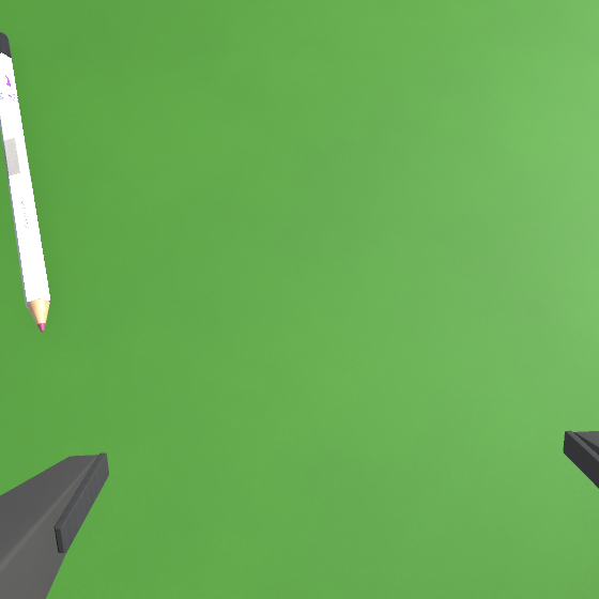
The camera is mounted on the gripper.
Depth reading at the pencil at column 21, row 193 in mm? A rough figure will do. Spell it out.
One hundred seventy millimetres.
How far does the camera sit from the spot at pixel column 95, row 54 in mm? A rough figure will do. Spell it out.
Two hundred millimetres.
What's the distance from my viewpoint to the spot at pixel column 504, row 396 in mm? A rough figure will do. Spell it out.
One hundred fifty millimetres.
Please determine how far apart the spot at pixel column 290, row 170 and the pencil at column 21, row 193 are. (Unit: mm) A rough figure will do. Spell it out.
Eighty-three millimetres.
